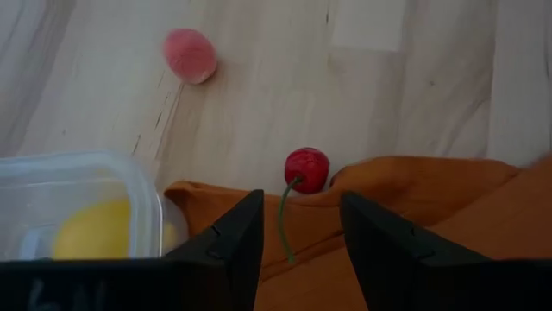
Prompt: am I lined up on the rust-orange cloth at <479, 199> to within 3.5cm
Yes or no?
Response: No.

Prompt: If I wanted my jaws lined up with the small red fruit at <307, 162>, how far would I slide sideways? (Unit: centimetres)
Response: Right by 0.5cm.

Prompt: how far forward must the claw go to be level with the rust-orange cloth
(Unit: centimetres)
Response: 2.0cm.

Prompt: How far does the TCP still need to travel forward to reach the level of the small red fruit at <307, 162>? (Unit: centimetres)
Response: 3.6cm.

